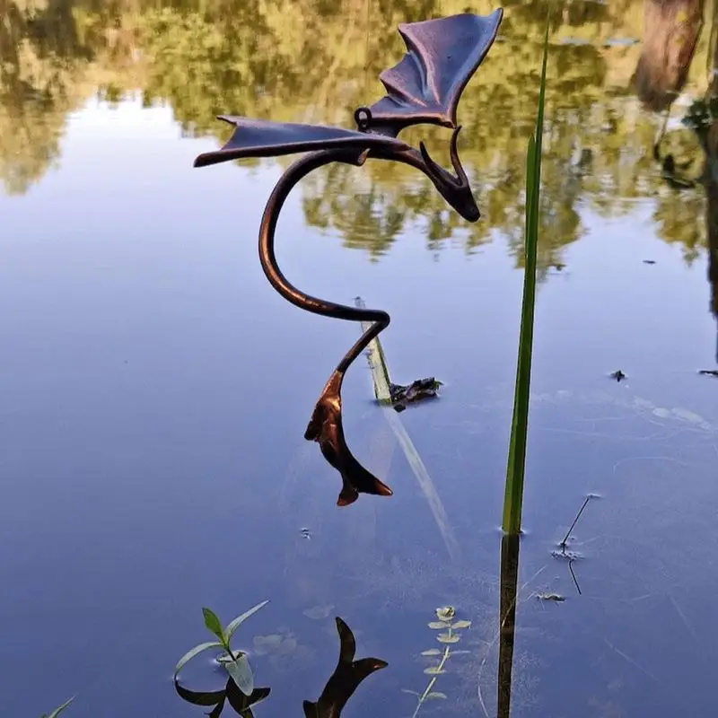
**Range to the floating debris near column 414, row 392? Answer in centimetres. Number only.**
106.9

**Answer this for the image: the submerged stick near column 407, row 442 closer to the camera than the dragon head? Return a boolean.**
false

**What's the spatial distance between the dragon head near column 452, row 182 and the floating debris near column 414, row 392? Answer in centimetres. Number only.**
38.4

**Where along the depth axis is the dragon wing near column 288, row 140, counting from the camera? Answer in centimetres. Number only.**
65.7

**What's the camera depth reading for the metal dragon sculpture? Answer in centimetres. Number only.**
66.7

**What's farther from the viewpoint: the spot at pixel column 545, row 358 or the spot at pixel column 542, row 524?**
spot at pixel column 545, row 358

**Tell me which of the spot at pixel column 702, row 529 and the spot at pixel column 495, row 264 is more distant from the lens.**
spot at pixel column 495, row 264

**Tell me the distance between the submerged stick near column 407, row 442 and the spot at pixel column 542, row 524. Answer in centimetres. Number only.**
13.4

